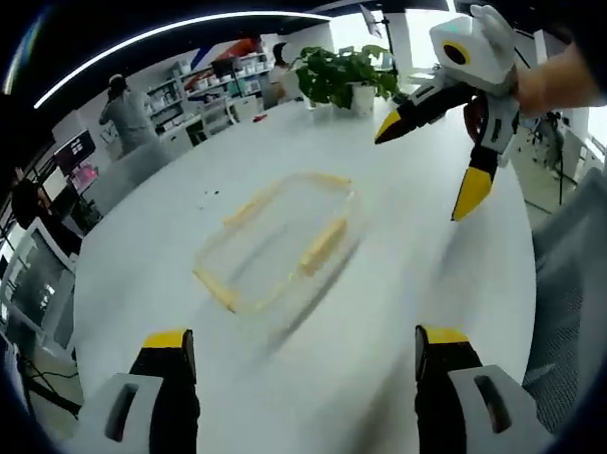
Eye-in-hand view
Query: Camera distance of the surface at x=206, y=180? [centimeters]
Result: About 51.6 cm.
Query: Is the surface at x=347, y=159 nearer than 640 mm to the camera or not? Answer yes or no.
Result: Yes.
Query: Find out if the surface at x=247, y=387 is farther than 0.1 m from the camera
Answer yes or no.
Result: Yes.
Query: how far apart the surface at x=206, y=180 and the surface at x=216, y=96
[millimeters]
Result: About 4867 mm.
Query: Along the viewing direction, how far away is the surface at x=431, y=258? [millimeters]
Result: About 217 mm.
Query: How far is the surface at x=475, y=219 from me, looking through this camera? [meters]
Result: About 0.239 m.
